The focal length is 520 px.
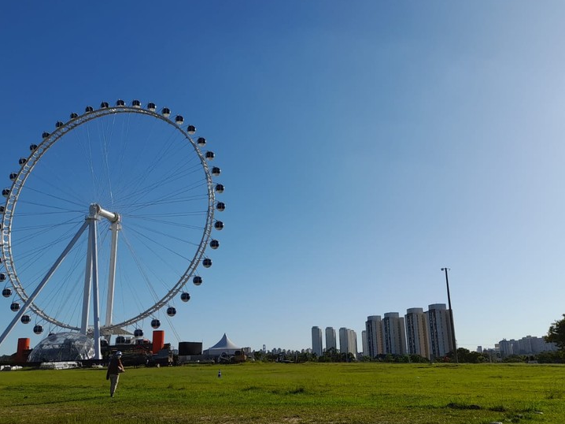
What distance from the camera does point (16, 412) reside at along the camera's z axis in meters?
17.5

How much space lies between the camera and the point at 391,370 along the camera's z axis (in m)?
42.8

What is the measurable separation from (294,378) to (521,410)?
20743mm

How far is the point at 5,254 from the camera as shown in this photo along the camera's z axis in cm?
7039

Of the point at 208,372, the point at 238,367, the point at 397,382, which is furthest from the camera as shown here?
the point at 238,367

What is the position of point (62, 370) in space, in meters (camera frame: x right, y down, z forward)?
(-27.76, 19.96, 66.56)

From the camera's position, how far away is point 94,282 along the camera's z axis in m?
73.0

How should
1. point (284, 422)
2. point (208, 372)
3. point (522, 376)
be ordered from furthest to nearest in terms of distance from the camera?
point (208, 372)
point (522, 376)
point (284, 422)

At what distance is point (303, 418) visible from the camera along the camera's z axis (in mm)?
13441

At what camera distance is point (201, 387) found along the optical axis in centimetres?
2566

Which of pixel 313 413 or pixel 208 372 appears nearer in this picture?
pixel 313 413

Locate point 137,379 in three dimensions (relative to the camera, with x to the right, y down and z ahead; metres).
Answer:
(-9.52, 11.01, 34.49)

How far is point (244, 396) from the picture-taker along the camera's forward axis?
66.3 ft

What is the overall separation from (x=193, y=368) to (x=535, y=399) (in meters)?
47.6

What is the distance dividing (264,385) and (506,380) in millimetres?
13084

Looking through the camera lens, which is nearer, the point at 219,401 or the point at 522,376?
the point at 219,401

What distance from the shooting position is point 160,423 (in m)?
13.6

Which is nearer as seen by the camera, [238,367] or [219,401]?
[219,401]

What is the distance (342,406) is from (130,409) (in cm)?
685

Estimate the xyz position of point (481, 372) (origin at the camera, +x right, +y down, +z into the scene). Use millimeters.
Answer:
(14399, 11607, 37206)

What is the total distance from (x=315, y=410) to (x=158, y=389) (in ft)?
39.2

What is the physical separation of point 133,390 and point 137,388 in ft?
3.05

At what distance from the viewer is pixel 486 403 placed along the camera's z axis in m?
15.1
